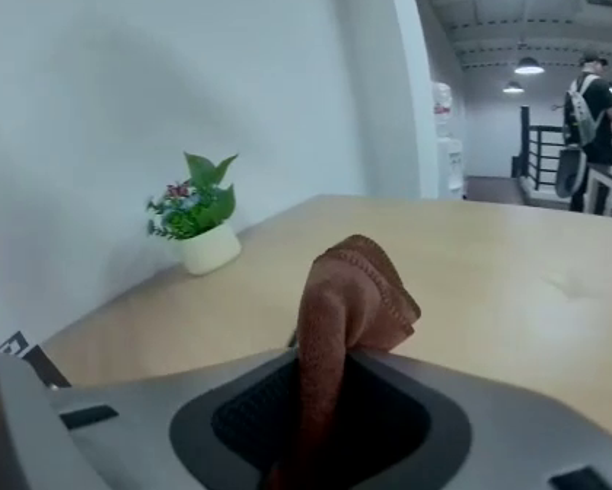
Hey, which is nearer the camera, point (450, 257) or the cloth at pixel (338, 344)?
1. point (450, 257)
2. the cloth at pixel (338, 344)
2
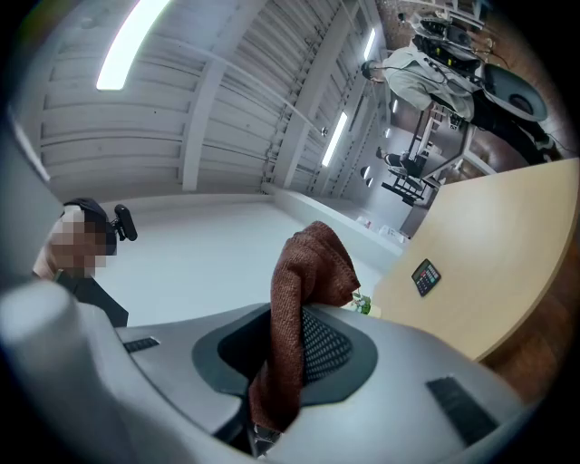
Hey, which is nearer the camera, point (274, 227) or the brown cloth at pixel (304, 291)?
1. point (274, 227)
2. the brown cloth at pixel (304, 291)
2
